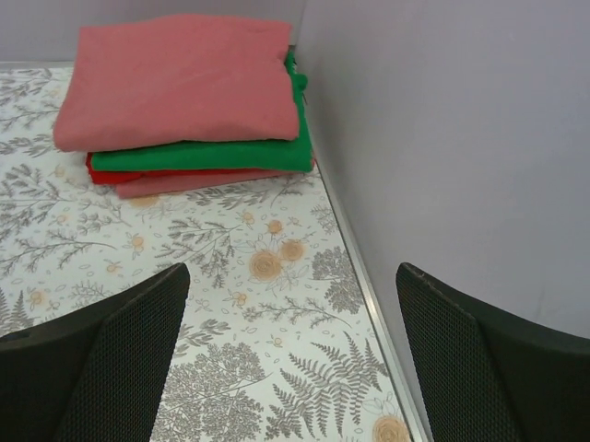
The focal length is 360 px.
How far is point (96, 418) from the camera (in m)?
0.081
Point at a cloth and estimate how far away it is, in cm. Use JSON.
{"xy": [171, 78], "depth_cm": 42.0}
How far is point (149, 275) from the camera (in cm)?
42.1
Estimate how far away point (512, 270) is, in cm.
28.3
